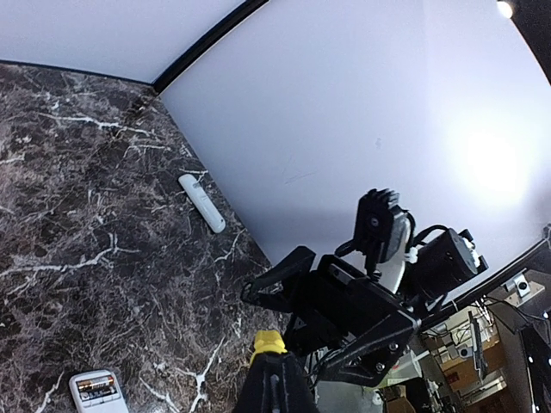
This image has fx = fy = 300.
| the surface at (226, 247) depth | 62.1cm |
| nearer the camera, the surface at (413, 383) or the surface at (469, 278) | The surface at (469, 278) |
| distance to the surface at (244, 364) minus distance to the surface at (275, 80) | -27.4cm |
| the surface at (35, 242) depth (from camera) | 26.8cm |
